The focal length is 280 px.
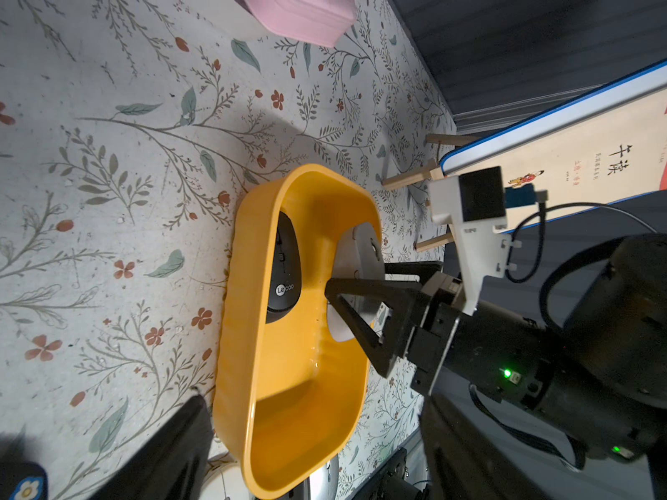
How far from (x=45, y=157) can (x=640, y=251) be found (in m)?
0.294

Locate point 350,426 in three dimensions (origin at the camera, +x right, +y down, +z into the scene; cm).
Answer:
(1.6, 17.0, 29.1)

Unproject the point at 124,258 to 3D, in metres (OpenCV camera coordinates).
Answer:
(-0.134, 0.005, 0.170)

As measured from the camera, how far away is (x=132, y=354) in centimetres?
17.7

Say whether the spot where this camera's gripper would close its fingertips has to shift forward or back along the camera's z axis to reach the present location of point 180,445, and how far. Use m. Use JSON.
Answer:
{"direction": "back", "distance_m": 0.022}

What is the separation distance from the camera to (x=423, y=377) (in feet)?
0.602

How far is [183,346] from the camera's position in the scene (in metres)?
0.206

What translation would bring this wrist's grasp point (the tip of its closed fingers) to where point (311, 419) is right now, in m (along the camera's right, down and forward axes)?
(-0.017, 0.117, 0.199)

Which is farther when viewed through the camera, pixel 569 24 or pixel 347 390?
pixel 569 24

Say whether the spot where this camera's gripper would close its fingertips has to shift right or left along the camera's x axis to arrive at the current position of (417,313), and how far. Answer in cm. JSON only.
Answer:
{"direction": "right", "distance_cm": 6.1}

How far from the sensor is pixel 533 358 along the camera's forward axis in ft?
0.579

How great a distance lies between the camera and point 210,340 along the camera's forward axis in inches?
8.78

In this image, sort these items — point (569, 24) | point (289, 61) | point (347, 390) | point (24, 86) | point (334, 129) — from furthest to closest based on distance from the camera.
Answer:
point (569, 24)
point (334, 129)
point (347, 390)
point (289, 61)
point (24, 86)

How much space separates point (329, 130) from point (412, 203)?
0.898 ft

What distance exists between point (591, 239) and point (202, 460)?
2.613 ft

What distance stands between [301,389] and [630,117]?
0.476 meters

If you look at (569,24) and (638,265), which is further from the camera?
(569,24)

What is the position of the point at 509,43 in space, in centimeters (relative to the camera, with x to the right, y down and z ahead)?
(31.8, -35.4, 53.8)

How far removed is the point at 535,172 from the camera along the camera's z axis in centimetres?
40.6

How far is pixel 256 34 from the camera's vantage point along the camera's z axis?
225 millimetres

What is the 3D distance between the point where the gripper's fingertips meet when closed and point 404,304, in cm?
10.7

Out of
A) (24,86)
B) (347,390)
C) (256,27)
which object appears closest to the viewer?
(24,86)

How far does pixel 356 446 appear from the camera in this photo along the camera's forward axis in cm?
43.1

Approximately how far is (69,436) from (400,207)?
481 mm

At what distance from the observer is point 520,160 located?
393mm

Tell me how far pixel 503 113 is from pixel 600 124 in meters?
0.426

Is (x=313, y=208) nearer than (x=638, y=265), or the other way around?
(x=638, y=265)
